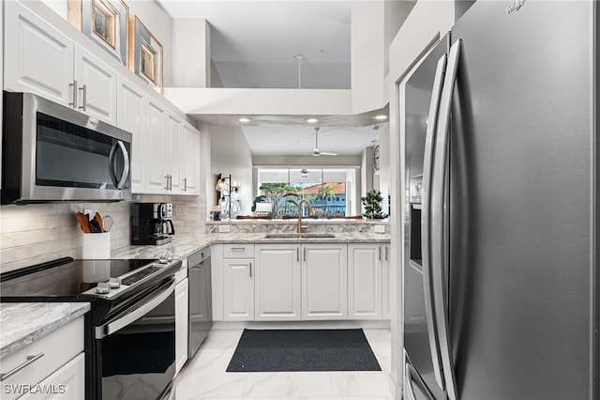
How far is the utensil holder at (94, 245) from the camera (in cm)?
201.2
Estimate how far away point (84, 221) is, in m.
2.000
